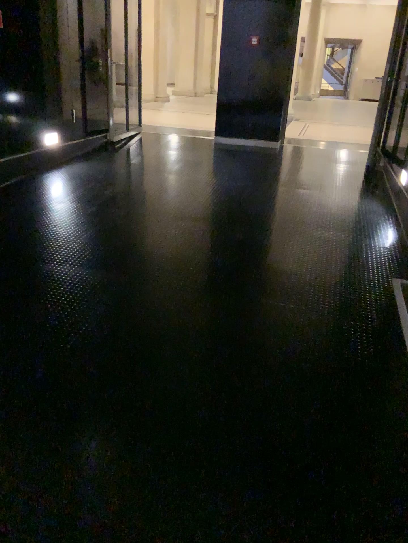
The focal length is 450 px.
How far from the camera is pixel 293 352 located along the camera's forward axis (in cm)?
242

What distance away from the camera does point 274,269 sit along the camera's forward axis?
328 centimetres

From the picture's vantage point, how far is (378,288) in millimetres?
3062

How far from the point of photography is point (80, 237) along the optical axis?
3676 millimetres

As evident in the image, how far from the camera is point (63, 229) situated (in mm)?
3832

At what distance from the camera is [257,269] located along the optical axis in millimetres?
3268

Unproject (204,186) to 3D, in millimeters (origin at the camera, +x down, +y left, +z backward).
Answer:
(-873, -9, -4992)

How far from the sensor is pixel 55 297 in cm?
282

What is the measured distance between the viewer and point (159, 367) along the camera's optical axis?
2258 mm

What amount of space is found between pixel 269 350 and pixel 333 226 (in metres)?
1.96

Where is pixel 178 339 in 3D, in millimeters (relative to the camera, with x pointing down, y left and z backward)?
(406, 135, -2480)

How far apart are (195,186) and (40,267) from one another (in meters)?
2.30

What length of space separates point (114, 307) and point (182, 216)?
64.8 inches

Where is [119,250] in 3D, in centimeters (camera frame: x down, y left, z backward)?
(-12, 64, -346)

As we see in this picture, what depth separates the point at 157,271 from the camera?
3172 mm
